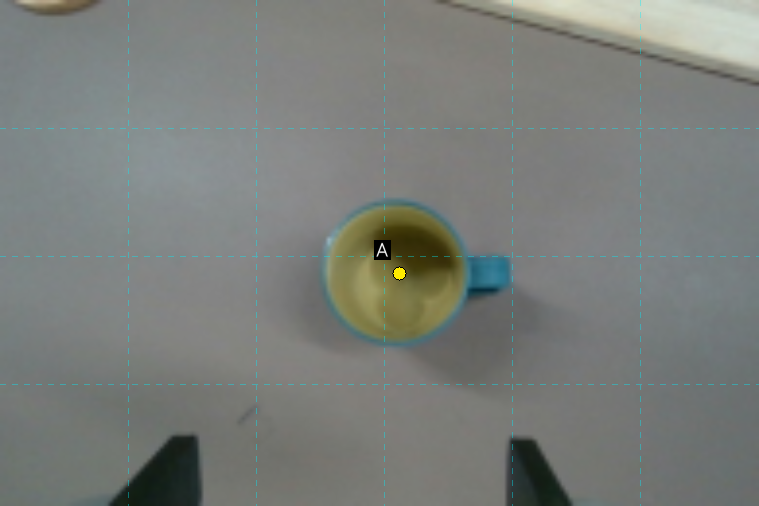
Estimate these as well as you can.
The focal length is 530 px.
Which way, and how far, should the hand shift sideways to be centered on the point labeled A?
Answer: Estimate: 0.7 inches right.
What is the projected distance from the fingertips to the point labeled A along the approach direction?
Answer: 6.7 inches or so.
